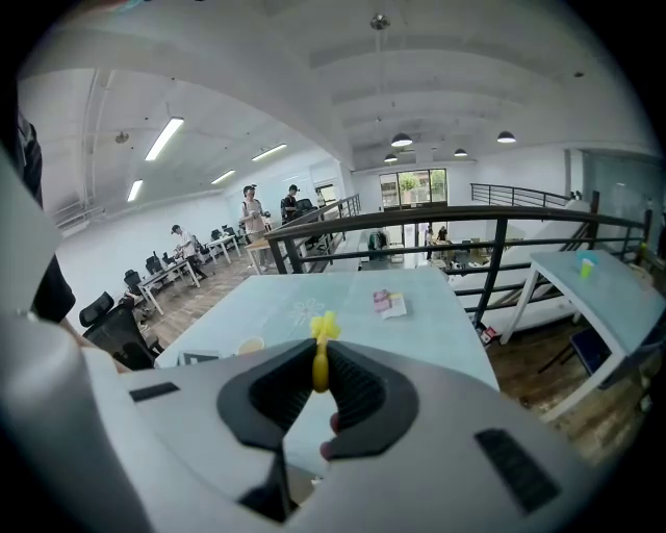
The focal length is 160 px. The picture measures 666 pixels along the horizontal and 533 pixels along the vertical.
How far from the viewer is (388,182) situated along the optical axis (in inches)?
229.12

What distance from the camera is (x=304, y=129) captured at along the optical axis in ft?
5.780

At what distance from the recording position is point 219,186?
5.206 m

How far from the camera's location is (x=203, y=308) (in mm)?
2184

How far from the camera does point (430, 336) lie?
391 mm

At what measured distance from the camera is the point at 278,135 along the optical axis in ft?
12.354

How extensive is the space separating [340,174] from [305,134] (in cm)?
277.2

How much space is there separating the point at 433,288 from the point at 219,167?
675.6cm

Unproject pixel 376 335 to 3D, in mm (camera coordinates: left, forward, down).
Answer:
(-156, 453, 219)

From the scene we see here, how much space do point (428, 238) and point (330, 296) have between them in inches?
276.32

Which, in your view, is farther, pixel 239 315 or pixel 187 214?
pixel 187 214

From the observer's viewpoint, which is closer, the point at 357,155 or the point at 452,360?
the point at 452,360

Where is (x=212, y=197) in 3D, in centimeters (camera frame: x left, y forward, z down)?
(440.7, 504.1, -266.5)

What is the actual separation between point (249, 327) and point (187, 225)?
598.7cm

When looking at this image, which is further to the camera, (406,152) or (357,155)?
(357,155)

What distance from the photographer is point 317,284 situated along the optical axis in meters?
0.802

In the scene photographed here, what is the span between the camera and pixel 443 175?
487.2cm

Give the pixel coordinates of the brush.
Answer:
(323,344)
